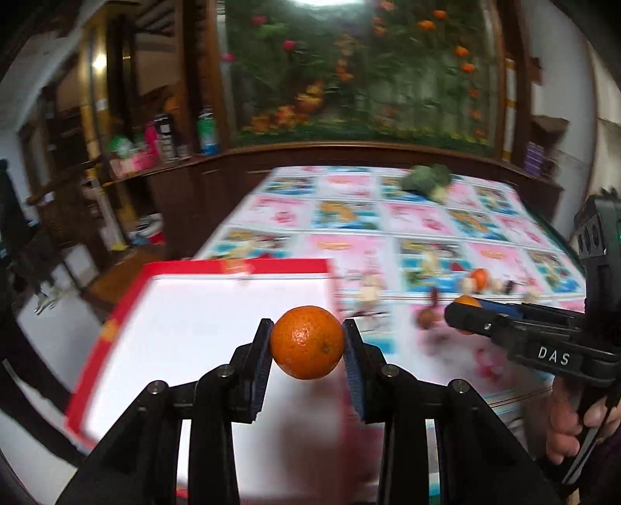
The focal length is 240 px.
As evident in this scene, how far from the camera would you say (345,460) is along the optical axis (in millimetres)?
136

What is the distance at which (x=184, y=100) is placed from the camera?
111.6 centimetres

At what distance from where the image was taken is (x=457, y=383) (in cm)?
6.4

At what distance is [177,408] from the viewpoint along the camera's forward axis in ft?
0.204

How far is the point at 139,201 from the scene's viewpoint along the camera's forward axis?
5.366 ft

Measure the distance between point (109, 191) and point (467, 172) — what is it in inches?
104.34

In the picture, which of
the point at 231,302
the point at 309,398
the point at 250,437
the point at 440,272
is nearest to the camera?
the point at 250,437

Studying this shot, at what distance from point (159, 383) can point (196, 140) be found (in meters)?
1.628

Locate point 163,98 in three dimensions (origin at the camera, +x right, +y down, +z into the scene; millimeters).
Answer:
(-1137, -1292, 1293)

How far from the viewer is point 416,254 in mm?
343

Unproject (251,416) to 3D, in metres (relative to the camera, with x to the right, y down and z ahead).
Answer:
(-0.018, 0.050, 0.065)

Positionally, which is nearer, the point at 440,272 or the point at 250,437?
the point at 250,437

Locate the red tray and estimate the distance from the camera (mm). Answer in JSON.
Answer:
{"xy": [233, 268], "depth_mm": 300}

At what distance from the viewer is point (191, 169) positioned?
4.157 feet

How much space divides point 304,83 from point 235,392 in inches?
57.80

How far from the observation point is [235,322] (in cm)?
25.0

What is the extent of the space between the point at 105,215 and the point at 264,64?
169.9 cm

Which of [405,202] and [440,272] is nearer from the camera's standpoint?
[440,272]
